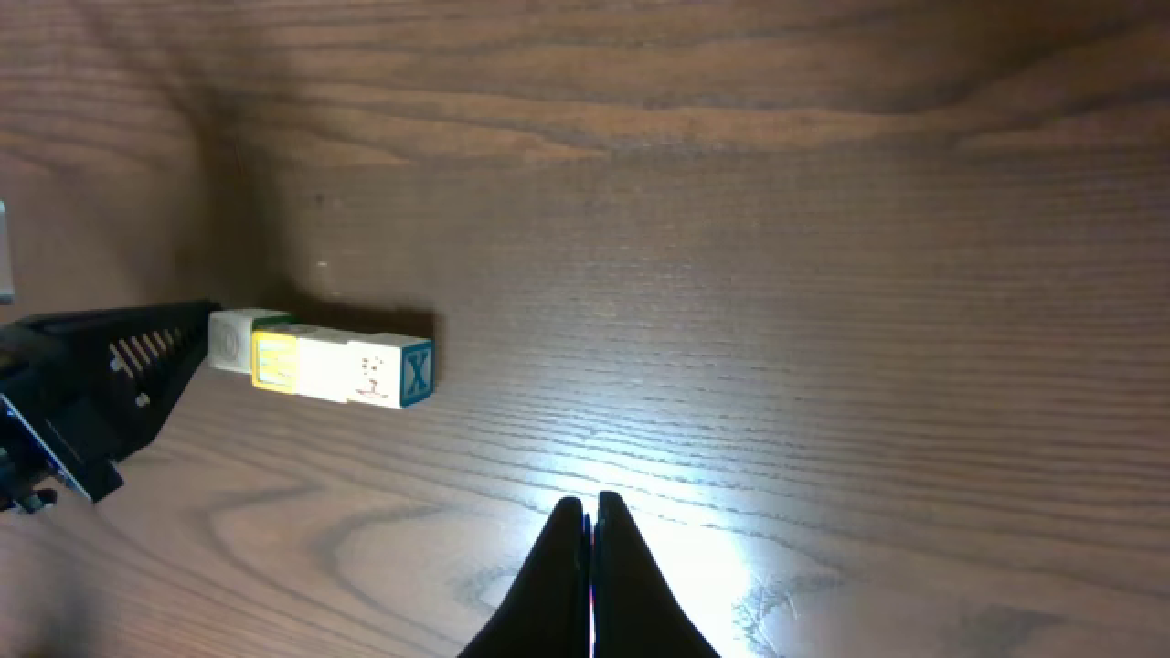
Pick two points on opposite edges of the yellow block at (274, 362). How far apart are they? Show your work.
Physical size: about 3.0 cm
Opposite edges: (274, 331), (274, 390)
Apparent size = 390 - 331 = 59 px
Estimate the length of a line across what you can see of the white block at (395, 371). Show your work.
Physical size: about 3.7 cm
Opposite edges: (353, 371), (432, 371)
Apparent size = 432 - 353 = 79 px
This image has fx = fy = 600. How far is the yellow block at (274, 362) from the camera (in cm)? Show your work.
Depth = focal length * physical size / apparent size = 600 * 3.0 / 59 = 30.5 cm
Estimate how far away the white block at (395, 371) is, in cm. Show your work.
Depth = focal length * physical size / apparent size = 600 * 3.7 / 79 = 28.1 cm
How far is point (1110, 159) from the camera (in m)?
0.210
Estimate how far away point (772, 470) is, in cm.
25.9
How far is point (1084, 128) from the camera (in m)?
0.211
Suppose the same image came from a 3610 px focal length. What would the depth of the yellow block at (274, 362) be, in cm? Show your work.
Depth = focal length * physical size / apparent size = 3610 * 3.0 / 59 = 183.6 cm
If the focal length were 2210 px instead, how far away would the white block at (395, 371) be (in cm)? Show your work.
Depth = focal length * physical size / apparent size = 2210 * 3.7 / 79 = 103.5 cm
